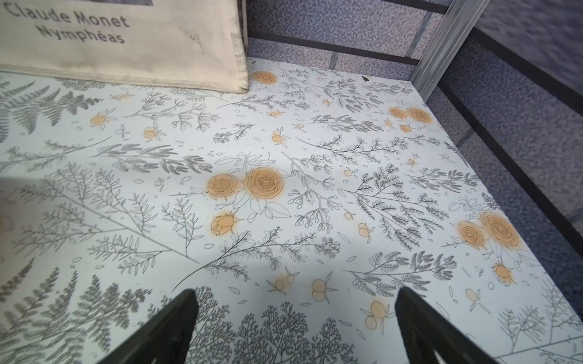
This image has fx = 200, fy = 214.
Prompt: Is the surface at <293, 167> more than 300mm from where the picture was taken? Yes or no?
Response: no

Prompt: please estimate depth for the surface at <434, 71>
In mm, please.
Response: Its depth is about 421mm.

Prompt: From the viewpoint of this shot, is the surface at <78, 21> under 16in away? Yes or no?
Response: yes

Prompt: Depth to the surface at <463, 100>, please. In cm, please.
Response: Maybe 36.6cm.

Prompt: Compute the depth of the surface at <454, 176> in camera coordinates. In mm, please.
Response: Close to 262mm.

